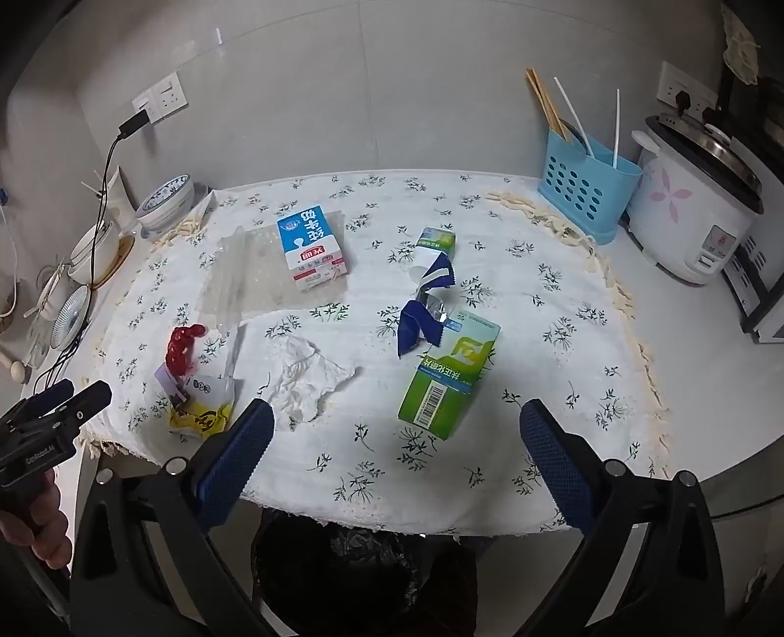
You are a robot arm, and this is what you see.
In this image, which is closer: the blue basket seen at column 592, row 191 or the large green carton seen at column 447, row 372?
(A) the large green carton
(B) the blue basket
(A) the large green carton
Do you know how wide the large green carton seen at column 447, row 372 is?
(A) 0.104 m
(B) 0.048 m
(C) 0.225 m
(B) 0.048 m
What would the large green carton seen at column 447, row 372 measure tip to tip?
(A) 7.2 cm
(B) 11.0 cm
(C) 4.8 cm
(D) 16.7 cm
(B) 11.0 cm
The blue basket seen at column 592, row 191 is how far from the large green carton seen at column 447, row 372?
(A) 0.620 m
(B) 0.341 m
(B) 0.341 m
